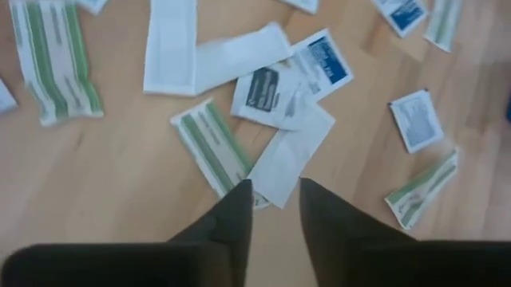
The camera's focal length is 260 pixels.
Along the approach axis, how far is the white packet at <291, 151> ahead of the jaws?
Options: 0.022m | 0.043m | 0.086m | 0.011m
0.086m
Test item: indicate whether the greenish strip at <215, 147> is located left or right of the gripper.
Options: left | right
left
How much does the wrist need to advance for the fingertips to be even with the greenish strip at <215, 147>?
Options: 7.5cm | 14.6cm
7.5cm
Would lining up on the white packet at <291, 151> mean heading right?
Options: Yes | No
Yes
